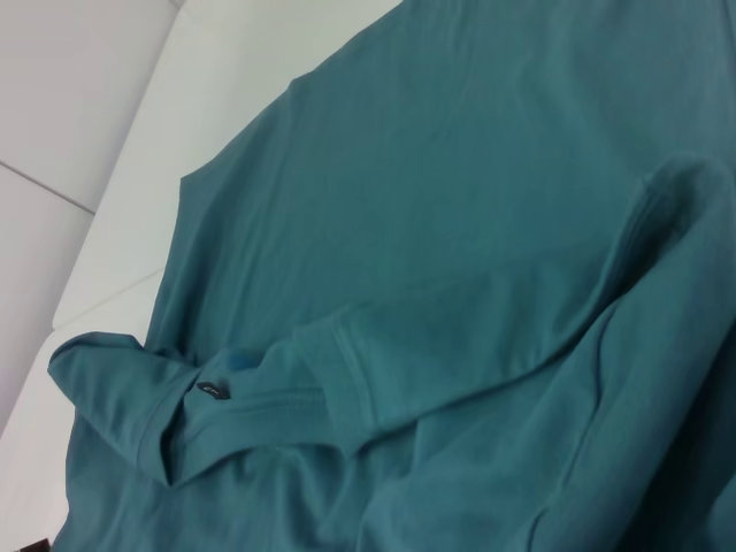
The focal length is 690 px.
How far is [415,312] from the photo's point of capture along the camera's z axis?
1.147 ft

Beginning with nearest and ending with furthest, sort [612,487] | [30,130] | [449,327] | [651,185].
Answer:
[612,487] → [651,185] → [449,327] → [30,130]

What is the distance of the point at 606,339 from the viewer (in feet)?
0.839

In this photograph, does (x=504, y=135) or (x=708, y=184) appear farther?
(x=504, y=135)

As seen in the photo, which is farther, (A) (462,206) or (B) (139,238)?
(B) (139,238)

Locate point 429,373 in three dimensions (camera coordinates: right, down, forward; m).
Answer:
(0.026, 0.044, 0.322)

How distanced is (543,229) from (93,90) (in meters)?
0.858

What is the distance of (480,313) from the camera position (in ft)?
1.036

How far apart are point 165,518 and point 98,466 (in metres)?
0.082

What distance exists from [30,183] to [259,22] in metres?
0.375

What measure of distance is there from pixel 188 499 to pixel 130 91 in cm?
77.0

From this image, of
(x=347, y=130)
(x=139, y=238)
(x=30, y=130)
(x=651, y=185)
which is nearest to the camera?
(x=651, y=185)

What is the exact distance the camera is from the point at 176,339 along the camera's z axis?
53.0 centimetres

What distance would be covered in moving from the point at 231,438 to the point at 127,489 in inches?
4.50

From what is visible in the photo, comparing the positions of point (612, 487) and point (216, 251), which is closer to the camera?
point (612, 487)

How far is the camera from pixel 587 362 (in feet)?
0.846

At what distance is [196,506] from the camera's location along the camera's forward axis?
417 mm

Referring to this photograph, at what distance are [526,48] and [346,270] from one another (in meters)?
0.160

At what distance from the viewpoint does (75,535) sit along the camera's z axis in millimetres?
482

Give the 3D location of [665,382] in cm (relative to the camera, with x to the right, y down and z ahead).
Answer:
(9.4, 3.4, 22.8)

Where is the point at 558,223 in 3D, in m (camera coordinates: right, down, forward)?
(0.081, -0.024, 0.306)

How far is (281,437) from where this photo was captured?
38.0cm

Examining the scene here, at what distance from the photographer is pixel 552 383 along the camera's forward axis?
26.5cm
